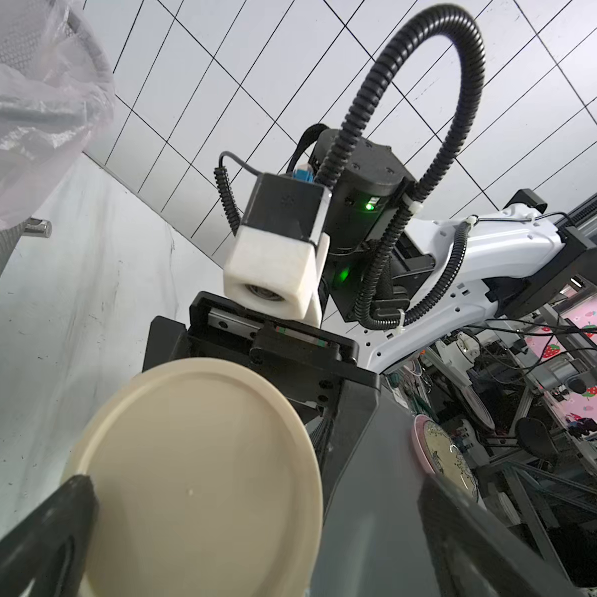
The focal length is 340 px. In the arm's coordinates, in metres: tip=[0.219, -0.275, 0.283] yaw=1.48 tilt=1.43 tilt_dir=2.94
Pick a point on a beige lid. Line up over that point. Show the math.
Beige lid: at (194, 452)
Where the gripper would land: (225, 505)
Offset right in the picture ≈ -0.012 m
Offset up in the picture ≈ 0.012 m
Picture right, in the arm's axes = (cos(yaw), sin(yaw)) = (cos(1.48), sin(1.48)) = (0.091, 0.996)
Picture up, in the arm's axes = (-sin(yaw), cos(yaw)) = (-0.996, 0.091)
Move = offset right × picture right + offset up × picture up = -0.012 × (0.091, 0.996) + 0.012 × (-0.996, 0.091) = (-0.013, -0.011) m
Target = tip + move = (0.219, -0.275) + (-0.013, -0.011) = (0.206, -0.286) m
Length of the move = √((-0.013)² + (-0.011)²) = 0.017 m
Already lined up (within 0.02 m)? 0.017 < 0.02, so yes
